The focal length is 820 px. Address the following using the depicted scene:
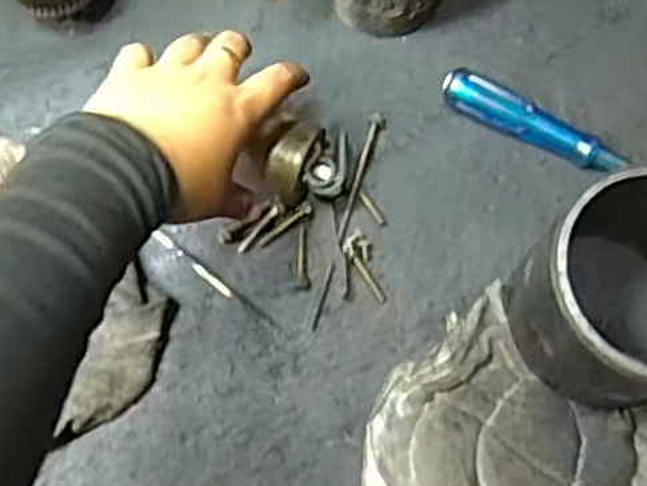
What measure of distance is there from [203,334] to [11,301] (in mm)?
224

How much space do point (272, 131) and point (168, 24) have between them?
0.134 m

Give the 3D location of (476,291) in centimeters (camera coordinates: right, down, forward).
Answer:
(9.6, 2.9, 50.7)

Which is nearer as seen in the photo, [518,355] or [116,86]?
[116,86]

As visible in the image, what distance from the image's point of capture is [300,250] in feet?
1.697

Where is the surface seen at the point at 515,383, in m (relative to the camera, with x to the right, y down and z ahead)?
(0.114, 0.082, 0.489)

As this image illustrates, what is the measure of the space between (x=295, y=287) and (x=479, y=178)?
5.51 inches

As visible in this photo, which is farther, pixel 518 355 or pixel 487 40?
pixel 487 40

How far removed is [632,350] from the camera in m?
0.504

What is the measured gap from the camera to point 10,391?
27.1cm

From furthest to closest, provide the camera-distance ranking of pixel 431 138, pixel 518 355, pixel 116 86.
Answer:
pixel 431 138
pixel 518 355
pixel 116 86

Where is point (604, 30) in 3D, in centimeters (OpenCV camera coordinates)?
(20.2, -15.2, 56.7)

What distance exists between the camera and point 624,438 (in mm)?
476

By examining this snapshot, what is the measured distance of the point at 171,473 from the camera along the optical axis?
484mm

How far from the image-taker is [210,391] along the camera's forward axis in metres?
0.497

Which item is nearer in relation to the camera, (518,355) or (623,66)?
(518,355)

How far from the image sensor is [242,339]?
0.505 meters

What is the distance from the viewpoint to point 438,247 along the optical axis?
1.698 feet

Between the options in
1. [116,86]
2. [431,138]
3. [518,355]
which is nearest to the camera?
[116,86]

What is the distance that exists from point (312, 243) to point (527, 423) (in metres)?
0.166

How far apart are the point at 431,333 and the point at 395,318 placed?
0.93 inches

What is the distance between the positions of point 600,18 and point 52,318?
0.442 meters

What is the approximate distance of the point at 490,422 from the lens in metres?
0.480
